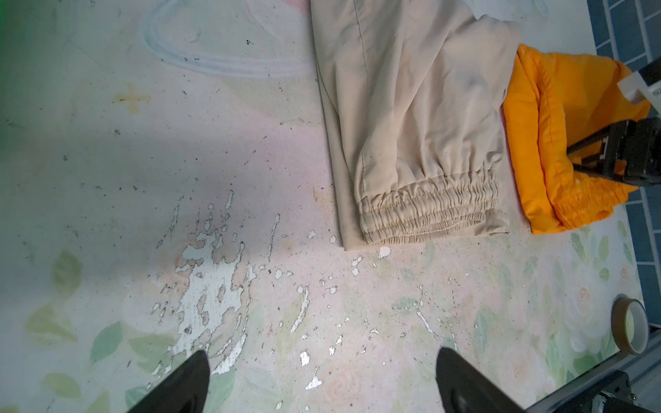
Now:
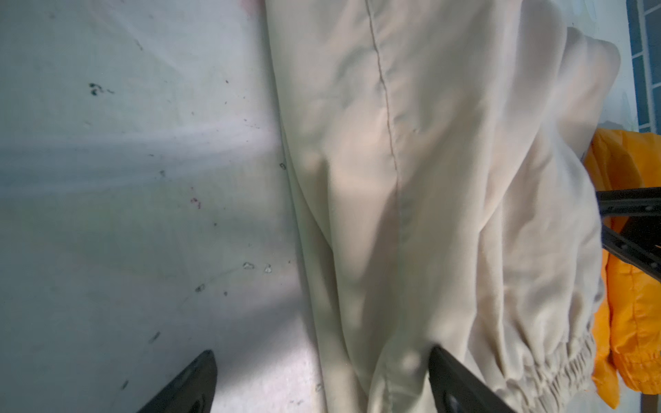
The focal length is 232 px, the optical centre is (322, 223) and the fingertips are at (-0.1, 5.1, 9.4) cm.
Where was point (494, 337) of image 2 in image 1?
[420, 158]
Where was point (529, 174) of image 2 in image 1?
[440, 79]
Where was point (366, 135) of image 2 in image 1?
[352, 55]
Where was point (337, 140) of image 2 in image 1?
[339, 56]
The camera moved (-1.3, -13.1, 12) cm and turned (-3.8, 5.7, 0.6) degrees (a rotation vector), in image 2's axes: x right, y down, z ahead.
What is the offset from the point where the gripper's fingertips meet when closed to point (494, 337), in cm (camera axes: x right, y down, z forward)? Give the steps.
Same point in image 1: (420, 158)
Lens distortion: small, but non-square pixels can throw off triangulation
Depth by eye ≈ 11.8 cm
Right of the camera ≈ 8.8 cm
Down from the camera ≈ 5.4 cm
Offset = (right, down, depth) - fingertips = (8.8, 5.4, 11.8) - (-0.1, 5.1, 9.4) = (8.9, 0.3, 2.4) cm
Would the fingertips close on that exact spot? no
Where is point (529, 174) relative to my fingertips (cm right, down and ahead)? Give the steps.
Same point in image 1: (440, 79)
Lens distortion: small
With the camera's turn undone = (440, 79) rotated by (3.8, -5.7, -0.6) degrees = (415, 63)
Parallax in x = 415 - 529 = -114 px
Pixels from centre = 415 - 322 = 93 px
Depth = (focal length · move right - pixels from centre · move ahead) / parallax = (232 · (-1.3) - 93 · 12) / (-114) = (-301.6 - 1116) / (-114) = -1417.6 / (-114) = 12.4 cm
Right of the camera = (x - centre x) · depth / focal length = (529 - 322) · 12.4 / 232 = 11.1 cm
Down from the camera = (y - centre y) · depth / focal length = (174 - 223) · 12.4 / 232 = -2.6 cm
Offset = (right, down, depth) - fingertips = (11.1, -2.6, 12.4) - (-0.1, 5.1, 9.4) = (11.2, -7.7, 3.0) cm
Would the fingertips close on that exact spot? no
